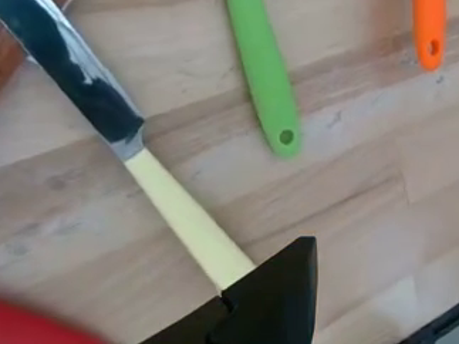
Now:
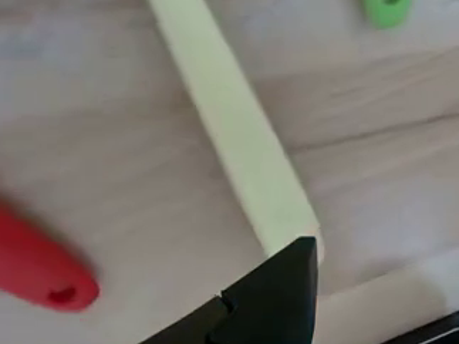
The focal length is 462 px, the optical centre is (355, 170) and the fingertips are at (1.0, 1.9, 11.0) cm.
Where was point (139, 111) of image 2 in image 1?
[142, 244]
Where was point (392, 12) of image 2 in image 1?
[290, 147]
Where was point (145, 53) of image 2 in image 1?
[139, 211]
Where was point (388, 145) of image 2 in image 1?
[315, 226]
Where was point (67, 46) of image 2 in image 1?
[93, 219]
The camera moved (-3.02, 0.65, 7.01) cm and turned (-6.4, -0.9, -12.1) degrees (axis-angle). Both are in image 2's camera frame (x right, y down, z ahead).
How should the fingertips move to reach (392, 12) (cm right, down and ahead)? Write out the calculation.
In image 1: (290, 147)
Lens distortion: small
With the camera's turn undone = (290, 147) rotated by (6.4, 0.9, 12.1) degrees = (308, 83)
Parallax in x = 308 - 392 = -84 px
Pixels from centre = 308 - 355 = -47 px
Depth = (focal length * move right - pixels from centre * move ahead) / parallax = (462 * (-3.02) - (-47) * 7.01) / (-84) = (-1395.24 - (-329.47)) / (-84) = -1065.77 / (-84) = 12.7 cm
Right of the camera = (x - centre x) * depth / focal length = (392 - 355) * 12.7 / 462 = 1.0 cm
Down from the camera = (y - centre y) * depth / focal length = (12 - 170) * 12.7 / 462 = -4.3 cm
Offset = (right, down, depth) - fingertips = (1.0, -4.3, 12.7) - (1.0, 1.9, 11.0) = (0.0, -6.2, 1.7) cm
Between the fingers? no
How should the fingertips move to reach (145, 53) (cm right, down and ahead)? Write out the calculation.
In image 1: (139, 211)
Lens distortion: small
With the camera's turn undone = (139, 211) rotated by (6.4, 0.9, 12.1) degrees = (149, 114)
Parallax in y = 114 - 53 = 61 px
Pixels from centre = 114 - 170 = -56 px
Depth = (focal length * move down - pixels from centre * move ahead) / parallax = (462 * 0.65 - (-56) * 7.01) / 61 = (300.3 - (-392.56)) / 61 = 692.86 / 61 = 11.4 cm
Right of the camera = (x - centre x) * depth / focal length = (145 - 355) * 11.4 / 462 = -5.2 cm
Down from the camera = (y - centre y) * depth / focal length = (53 - 170) * 11.4 / 462 = -2.9 cm
Offset = (right, down, depth) - fingertips = (-5.2, -2.9, 11.4) - (1.0, 1.9, 11.0) = (-6.2, -4.8, 0.4) cm
Between the fingers? no
